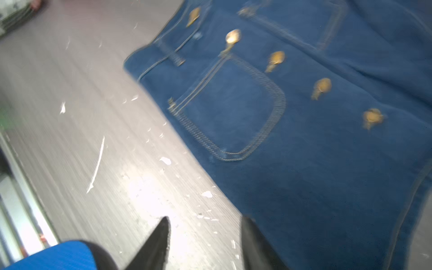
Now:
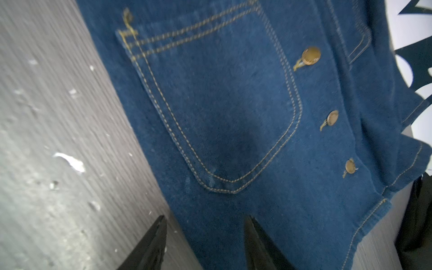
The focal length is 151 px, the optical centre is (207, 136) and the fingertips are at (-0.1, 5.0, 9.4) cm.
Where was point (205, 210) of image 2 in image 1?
[225, 171]
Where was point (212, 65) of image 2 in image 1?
[210, 98]
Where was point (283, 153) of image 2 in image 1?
[278, 127]
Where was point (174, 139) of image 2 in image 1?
[199, 140]
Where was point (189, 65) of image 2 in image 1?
[199, 104]
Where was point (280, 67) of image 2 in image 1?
[254, 77]
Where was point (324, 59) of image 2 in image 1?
[289, 54]
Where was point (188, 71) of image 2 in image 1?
[199, 107]
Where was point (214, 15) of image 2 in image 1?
[204, 77]
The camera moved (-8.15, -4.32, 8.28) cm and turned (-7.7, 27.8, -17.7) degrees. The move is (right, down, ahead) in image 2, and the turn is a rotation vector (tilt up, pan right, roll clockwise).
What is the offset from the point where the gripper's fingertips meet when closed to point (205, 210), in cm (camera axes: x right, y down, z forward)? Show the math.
In image 1: (225, 171)
Lens distortion: small
Corrected for the turn = (225, 171) rotated by (7.7, -27.8, 17.7) degrees = (141, 144)
Parallax in y = 144 - 210 = -66 px
Pixels from centre = 144 - 136 = 8 px
Depth = (focal length * move down - pixels from centre * move ahead) / parallax = (151 * (-4.32) - 8 * 8.28) / (-66) = (-652.32 - 66.24) / (-66) = -718.56 / (-66) = 10.9 cm
Right of the camera ≈ -0.1 cm
Down from the camera ≈ 5.0 cm
From the fingertips = (right, down, depth) - fingertips = (-0.1, 5.0, 10.9) - (-0.1, 5.0, 9.4) = (0.0, 0.0, 1.5) cm
Between the fingers? maybe
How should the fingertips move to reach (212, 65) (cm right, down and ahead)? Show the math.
In image 1: (210, 98)
Lens distortion: small
Corrected for the turn = (210, 98) rotated by (7.7, -27.8, 17.7) degrees = (148, 61)
Parallax in x = 148 - 212 = -64 px
Pixels from centre = 148 - 207 = -59 px
Depth = (focal length * move right - pixels from centre * move ahead) / parallax = (151 * (-8.15) - (-59) * 8.28) / (-64) = (-1230.65 - (-488.52)) / (-64) = -742.13 / (-64) = 11.6 cm
Right of the camera ≈ 0.4 cm
Down from the camera ≈ -5.1 cm
From the fingertips = (right, down, depth) - fingertips = (0.4, -5.1, 11.6) - (-0.1, 5.0, 9.4) = (0.5, -10.1, 2.2) cm
Between the fingers? no
